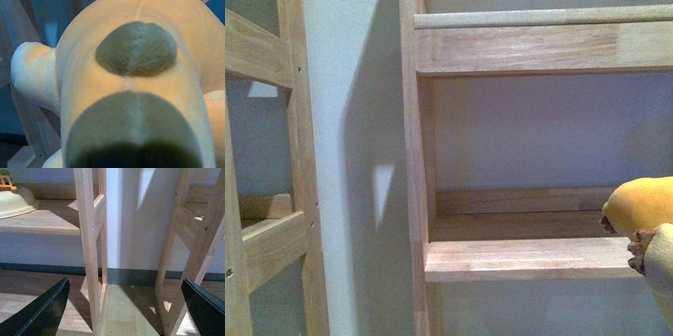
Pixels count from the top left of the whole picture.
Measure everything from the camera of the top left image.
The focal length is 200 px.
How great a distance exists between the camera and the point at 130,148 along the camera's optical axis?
2.44 inches

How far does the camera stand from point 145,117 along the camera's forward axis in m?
0.065

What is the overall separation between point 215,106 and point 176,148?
0.151ft

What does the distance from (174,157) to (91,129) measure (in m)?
0.028

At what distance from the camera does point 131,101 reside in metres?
0.067

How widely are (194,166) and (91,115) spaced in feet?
0.122

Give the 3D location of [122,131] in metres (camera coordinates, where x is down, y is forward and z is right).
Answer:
(0.015, 0.064, 0.003)

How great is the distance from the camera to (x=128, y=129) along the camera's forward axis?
6.3 cm

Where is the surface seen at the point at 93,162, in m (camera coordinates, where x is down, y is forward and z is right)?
(0.025, 0.064, -0.006)

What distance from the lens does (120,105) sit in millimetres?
67

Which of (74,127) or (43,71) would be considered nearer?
(74,127)

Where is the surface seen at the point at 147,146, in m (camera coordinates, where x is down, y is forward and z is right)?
(0.020, 0.063, 0.011)

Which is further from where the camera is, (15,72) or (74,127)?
(15,72)

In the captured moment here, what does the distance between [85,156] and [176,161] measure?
0.029 meters

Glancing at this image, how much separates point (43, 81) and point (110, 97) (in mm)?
62

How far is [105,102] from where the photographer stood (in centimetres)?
6.9

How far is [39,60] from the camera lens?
0.122 meters

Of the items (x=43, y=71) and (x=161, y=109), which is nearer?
(x=161, y=109)

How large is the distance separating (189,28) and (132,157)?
7.5 centimetres

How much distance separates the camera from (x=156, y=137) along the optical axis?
0.209 ft

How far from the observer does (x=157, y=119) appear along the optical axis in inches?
2.59
